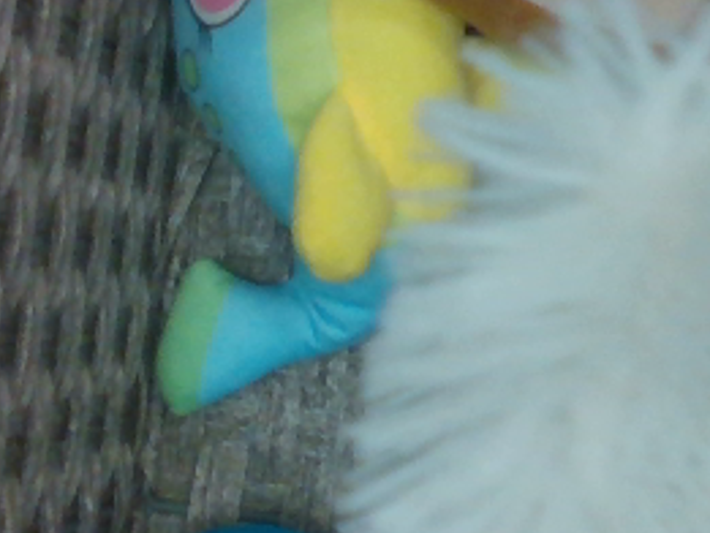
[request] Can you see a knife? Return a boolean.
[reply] False
